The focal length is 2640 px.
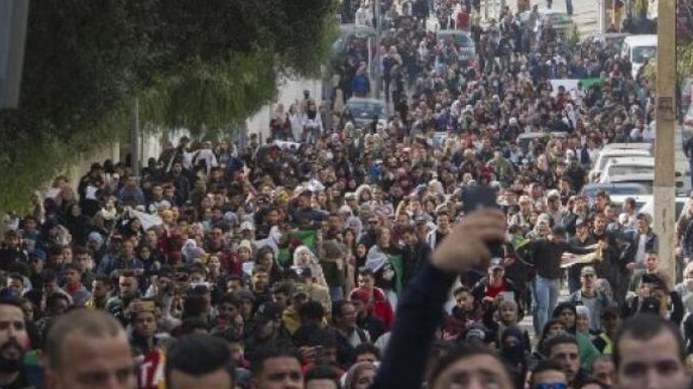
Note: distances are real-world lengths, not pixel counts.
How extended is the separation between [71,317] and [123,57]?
1458 cm

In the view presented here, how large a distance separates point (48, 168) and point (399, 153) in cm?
1951

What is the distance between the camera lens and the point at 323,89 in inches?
2908

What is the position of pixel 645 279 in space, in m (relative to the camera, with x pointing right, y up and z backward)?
(2.45, -0.70, -21.63)

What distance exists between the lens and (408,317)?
599 cm

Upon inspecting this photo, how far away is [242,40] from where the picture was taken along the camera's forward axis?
27409 mm

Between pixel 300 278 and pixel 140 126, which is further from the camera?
pixel 140 126

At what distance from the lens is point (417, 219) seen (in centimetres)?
3316

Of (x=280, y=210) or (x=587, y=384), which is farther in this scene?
(x=280, y=210)

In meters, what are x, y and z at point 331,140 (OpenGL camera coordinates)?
(-0.30, 1.07, -52.37)

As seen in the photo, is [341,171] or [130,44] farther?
[341,171]

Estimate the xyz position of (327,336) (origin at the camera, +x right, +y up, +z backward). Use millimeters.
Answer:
(-122, -903, -16835)

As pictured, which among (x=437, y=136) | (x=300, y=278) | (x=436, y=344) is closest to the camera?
(x=436, y=344)

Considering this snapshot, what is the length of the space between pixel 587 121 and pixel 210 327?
42452 millimetres

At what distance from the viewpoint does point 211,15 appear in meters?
26.7

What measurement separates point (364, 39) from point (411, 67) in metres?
4.48

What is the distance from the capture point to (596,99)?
2578 inches

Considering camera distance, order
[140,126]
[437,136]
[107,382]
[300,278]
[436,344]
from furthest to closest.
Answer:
1. [437,136]
2. [140,126]
3. [300,278]
4. [436,344]
5. [107,382]

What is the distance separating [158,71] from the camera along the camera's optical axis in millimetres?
25895

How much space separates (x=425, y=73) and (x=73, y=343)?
6655 centimetres

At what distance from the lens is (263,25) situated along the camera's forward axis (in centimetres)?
2761

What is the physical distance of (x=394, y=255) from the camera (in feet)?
92.7

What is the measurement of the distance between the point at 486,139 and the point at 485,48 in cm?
2113
